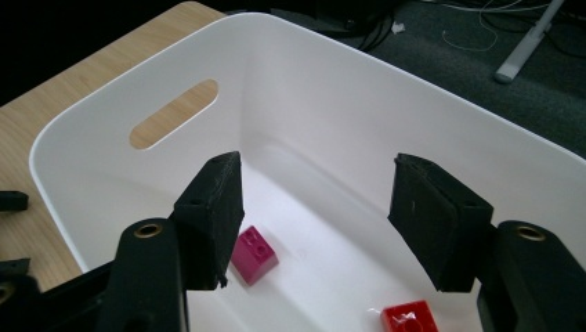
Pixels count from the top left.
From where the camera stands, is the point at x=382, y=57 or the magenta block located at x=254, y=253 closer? the magenta block located at x=254, y=253
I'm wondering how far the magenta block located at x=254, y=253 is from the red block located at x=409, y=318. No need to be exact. about 12 centimeters
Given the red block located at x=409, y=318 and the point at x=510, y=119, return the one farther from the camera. the point at x=510, y=119
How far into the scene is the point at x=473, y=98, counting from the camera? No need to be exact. about 124 centimeters
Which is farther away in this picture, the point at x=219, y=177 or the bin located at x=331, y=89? the bin located at x=331, y=89
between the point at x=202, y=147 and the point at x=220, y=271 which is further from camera the point at x=202, y=147
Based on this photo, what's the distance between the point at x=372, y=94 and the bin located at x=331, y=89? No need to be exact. about 4 centimeters
